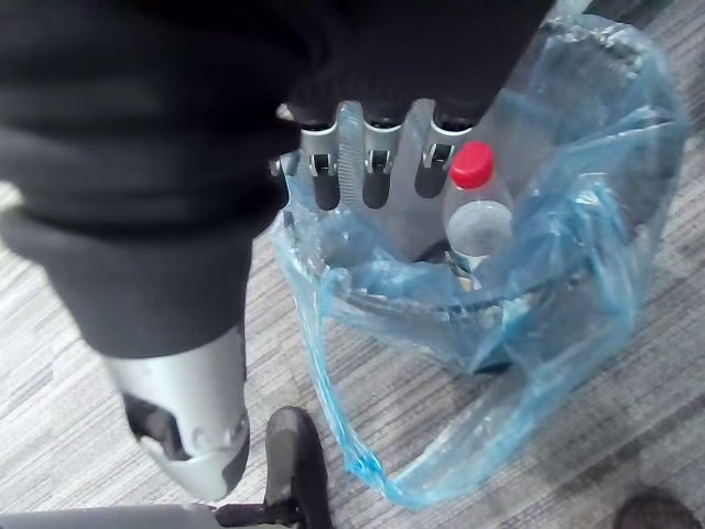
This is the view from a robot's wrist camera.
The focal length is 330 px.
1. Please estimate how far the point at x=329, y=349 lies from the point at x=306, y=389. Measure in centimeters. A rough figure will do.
6 cm.
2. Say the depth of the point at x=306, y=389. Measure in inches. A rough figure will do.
19 in.
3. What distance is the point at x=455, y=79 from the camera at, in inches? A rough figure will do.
3 in.
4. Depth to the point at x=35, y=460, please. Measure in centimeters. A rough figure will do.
62 cm.
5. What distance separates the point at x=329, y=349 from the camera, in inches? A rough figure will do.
19 in.
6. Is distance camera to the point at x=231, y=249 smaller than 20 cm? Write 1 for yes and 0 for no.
1
